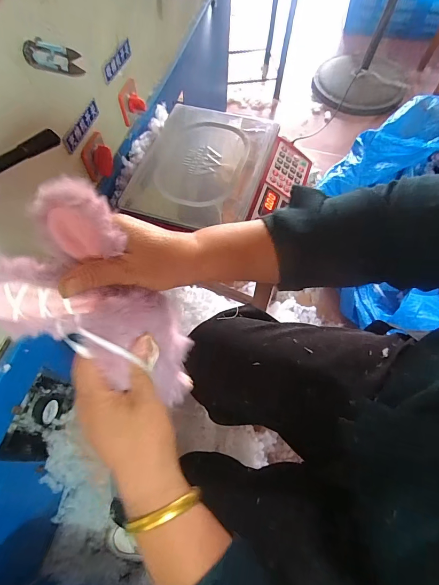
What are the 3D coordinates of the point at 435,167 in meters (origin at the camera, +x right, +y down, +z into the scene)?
(0.851, -0.489, 1.346)

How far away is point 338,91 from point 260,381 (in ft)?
5.311

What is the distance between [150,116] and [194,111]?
0.292ft

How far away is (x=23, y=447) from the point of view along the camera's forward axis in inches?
23.62

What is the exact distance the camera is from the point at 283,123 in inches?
60.75

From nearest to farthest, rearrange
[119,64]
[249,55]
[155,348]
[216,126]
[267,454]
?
[155,348] < [119,64] < [216,126] < [267,454] < [249,55]

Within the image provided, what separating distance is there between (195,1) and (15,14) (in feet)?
2.085

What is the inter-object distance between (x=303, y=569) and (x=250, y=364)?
0.225 metres

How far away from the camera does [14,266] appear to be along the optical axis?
0.239 m

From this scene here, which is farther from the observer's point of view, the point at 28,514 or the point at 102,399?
the point at 28,514

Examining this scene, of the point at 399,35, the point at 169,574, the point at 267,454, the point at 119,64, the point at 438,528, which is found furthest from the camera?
the point at 399,35

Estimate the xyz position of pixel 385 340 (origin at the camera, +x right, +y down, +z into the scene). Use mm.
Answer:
(232, 69, 464)

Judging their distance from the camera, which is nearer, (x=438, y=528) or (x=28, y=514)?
(x=438, y=528)

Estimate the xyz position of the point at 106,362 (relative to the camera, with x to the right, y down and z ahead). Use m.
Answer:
(-0.088, 0.055, 0.250)

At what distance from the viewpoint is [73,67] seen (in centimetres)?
46.6

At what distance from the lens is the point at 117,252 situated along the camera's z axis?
0.840ft

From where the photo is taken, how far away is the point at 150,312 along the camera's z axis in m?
0.275

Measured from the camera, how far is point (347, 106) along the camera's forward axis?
153.8cm

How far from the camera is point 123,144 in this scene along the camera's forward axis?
640 millimetres

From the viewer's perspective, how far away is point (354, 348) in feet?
1.468

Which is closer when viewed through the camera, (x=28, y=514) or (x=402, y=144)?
(x=28, y=514)

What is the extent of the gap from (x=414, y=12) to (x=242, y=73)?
0.892m

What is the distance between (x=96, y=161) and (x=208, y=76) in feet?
3.682
